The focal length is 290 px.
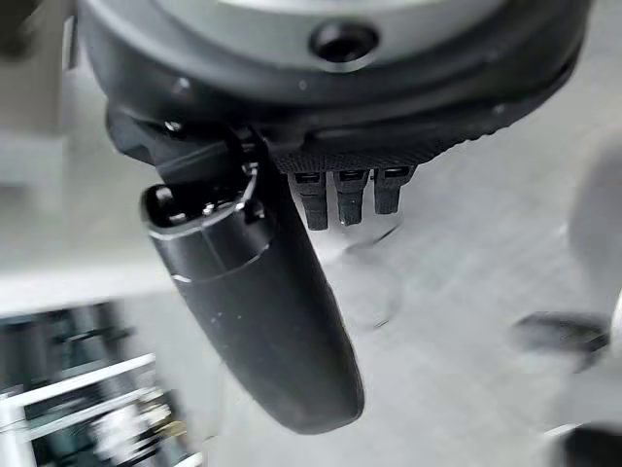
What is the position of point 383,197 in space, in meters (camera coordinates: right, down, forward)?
(0.036, -0.022, 0.143)

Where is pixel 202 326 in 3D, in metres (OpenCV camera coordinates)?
(-0.027, 0.021, 0.074)

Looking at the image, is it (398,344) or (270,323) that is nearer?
(270,323)

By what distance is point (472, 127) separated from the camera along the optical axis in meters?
0.061

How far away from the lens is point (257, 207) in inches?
2.47

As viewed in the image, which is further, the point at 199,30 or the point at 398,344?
the point at 398,344

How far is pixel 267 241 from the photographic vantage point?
0.064 meters

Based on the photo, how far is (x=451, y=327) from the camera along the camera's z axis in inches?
25.19

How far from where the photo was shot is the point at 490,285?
1.906 feet

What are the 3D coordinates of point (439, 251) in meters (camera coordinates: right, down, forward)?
(0.281, 0.019, 0.639)

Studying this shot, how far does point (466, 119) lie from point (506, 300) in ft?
2.063

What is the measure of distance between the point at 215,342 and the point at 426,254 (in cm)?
64.9

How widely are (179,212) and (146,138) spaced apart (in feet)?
0.055

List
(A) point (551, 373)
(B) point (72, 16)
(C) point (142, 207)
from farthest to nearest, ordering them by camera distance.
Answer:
(A) point (551, 373) > (B) point (72, 16) > (C) point (142, 207)

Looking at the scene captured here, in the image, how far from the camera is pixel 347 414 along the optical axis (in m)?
0.112

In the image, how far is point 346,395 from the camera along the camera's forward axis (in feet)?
0.293

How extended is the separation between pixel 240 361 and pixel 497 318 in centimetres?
64.2

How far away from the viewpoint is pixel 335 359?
0.084 metres

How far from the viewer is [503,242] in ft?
1.837

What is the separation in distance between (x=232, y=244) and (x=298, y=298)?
2.1cm

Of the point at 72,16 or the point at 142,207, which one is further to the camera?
the point at 72,16

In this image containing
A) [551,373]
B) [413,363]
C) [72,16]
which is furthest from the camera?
[413,363]
